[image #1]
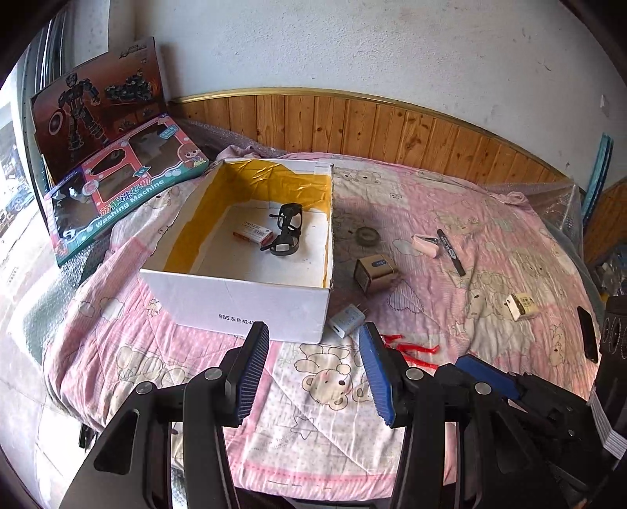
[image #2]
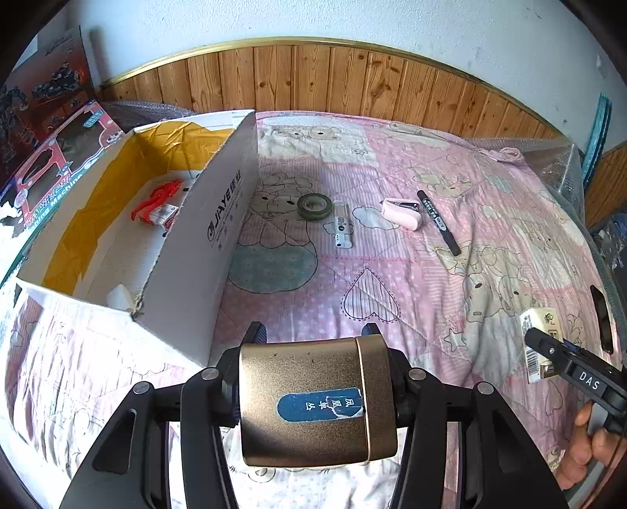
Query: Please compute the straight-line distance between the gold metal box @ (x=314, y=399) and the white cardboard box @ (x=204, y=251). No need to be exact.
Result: ~6 in
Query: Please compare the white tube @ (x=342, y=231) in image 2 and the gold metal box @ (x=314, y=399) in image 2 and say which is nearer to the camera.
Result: the gold metal box
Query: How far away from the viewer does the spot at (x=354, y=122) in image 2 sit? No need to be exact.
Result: ~21 in
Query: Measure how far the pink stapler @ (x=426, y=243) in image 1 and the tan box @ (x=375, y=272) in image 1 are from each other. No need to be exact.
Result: ~7 in
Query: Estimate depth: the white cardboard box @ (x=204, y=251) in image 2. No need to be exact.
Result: ~7 in
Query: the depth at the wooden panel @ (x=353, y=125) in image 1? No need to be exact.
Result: ~25 in
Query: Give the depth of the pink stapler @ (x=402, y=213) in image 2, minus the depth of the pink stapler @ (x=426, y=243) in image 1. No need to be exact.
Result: -5 in
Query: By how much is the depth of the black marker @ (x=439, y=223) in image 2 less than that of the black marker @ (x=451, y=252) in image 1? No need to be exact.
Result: 5 in
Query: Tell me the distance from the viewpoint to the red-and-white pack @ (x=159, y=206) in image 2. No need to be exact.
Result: ~12 in
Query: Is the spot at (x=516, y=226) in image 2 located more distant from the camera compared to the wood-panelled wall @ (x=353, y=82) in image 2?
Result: no
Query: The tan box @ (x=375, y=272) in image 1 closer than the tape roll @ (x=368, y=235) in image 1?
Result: yes
